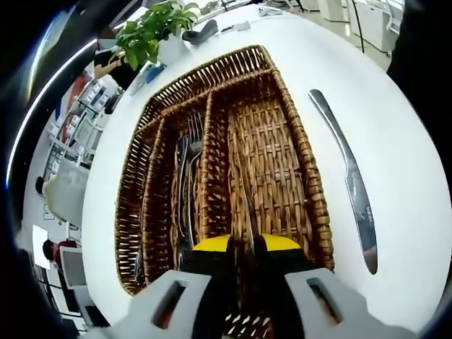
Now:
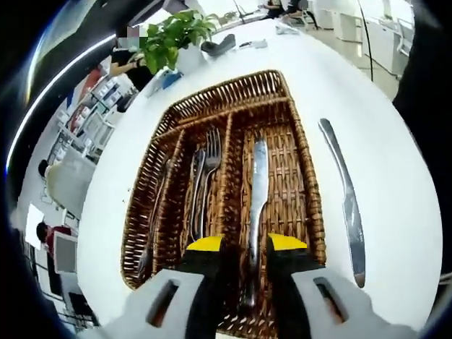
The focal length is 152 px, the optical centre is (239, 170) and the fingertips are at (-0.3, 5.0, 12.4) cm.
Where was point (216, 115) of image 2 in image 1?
[196, 97]
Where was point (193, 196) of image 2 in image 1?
[178, 188]
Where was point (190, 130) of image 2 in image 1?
[171, 117]
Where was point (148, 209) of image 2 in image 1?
[137, 207]
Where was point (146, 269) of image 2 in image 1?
[140, 272]
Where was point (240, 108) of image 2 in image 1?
[221, 86]
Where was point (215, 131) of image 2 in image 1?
[196, 115]
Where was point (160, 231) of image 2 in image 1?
[147, 230]
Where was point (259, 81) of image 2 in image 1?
[241, 58]
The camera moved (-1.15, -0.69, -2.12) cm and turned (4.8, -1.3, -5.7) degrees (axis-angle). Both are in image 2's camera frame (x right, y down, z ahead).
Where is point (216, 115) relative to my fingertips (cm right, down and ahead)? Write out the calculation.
Same point in image 1: (196, 97)
Lens distortion: too large to triangulate
Estimated depth ≈ 20.9 cm
Right of the camera ≈ -3.3 cm
Down from the camera ≈ -8.0 cm
From the fingertips = (right, down, depth) - fingertips = (-3.3, -8.0, 20.9) - (-0.3, 5.0, 12.4) = (-3.0, -13.0, 8.5) cm
If I closed now, would that point be between the fingertips? no
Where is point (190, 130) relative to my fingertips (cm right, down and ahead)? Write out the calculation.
Same point in image 1: (171, 117)
Lens distortion: too large to triangulate
Estimated depth ≈ 23.3 cm
Right of the camera ≈ -8.0 cm
Down from the camera ≈ -6.5 cm
From the fingertips = (right, down, depth) - fingertips = (-8.0, -6.5, 23.3) - (-0.3, 5.0, 12.4) = (-7.7, -11.5, 10.9) cm
If I closed now, would that point be between the fingertips? no
